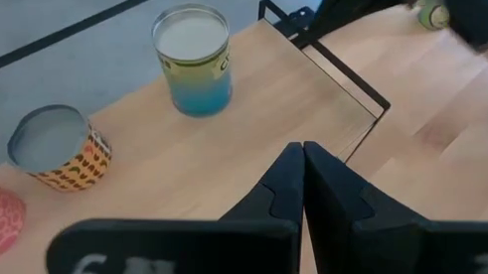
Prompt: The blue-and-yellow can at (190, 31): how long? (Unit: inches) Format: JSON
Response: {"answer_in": 4.4}

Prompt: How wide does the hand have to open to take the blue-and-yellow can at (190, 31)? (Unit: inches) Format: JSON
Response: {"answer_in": 2.3}

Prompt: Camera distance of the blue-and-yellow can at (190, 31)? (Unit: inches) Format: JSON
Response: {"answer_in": 11.2}

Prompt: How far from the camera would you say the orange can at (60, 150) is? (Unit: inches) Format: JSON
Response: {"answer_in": 10.2}

